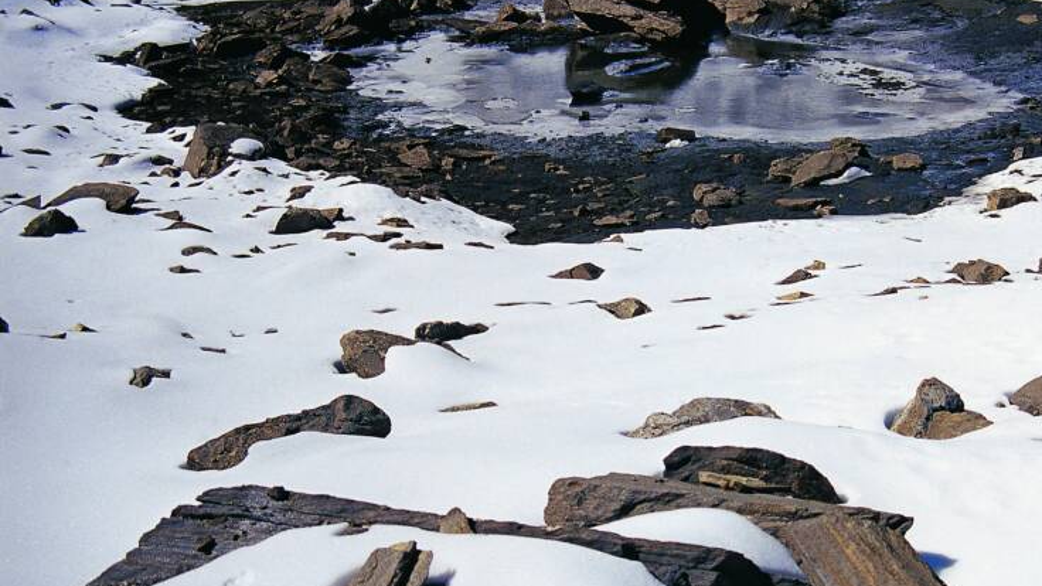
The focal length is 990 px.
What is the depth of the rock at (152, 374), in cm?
646.3
